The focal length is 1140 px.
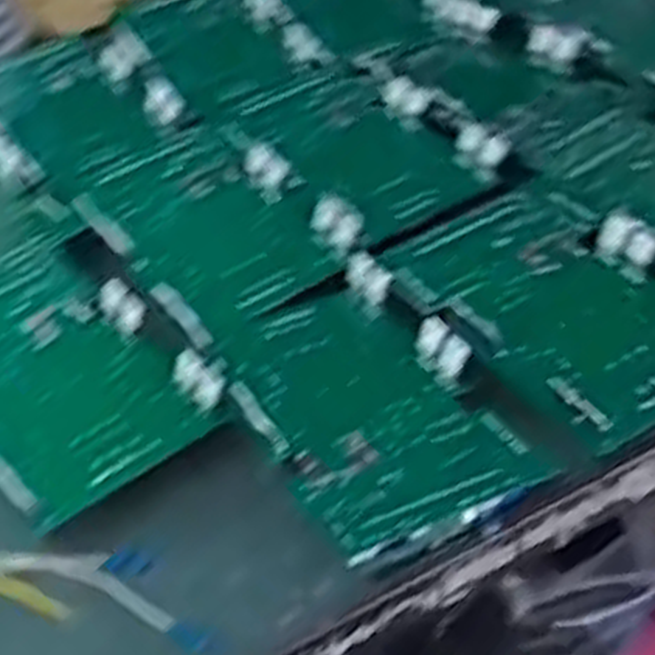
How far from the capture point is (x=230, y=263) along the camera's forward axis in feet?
2.67

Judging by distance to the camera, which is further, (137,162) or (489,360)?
(137,162)

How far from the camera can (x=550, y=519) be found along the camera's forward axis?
0.63 m

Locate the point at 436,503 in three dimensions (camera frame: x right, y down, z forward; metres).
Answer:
(0.055, 0.089, 0.568)

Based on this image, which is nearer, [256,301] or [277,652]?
[277,652]

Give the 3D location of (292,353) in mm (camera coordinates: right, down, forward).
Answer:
(-21, 16, 710)

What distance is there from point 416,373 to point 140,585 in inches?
7.98

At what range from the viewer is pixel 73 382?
72.5 cm

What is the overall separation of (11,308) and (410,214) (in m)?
0.28

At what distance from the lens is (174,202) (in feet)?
2.85

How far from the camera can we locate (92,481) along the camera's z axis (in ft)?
2.15

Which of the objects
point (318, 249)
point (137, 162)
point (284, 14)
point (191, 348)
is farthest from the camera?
point (284, 14)

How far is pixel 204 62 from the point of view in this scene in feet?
3.53

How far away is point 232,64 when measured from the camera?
1070mm

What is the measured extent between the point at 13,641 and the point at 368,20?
0.87 metres

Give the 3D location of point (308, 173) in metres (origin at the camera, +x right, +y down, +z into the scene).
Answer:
(-0.014, -0.116, 0.876)

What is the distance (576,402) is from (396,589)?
140 mm

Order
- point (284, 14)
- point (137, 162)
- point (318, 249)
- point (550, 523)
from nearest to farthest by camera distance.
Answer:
point (550, 523), point (318, 249), point (137, 162), point (284, 14)

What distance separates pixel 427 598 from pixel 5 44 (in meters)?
1.27

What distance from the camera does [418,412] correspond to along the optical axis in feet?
2.13

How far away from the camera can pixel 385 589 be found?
0.59m

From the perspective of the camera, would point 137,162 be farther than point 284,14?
No

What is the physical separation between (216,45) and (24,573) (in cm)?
62.1
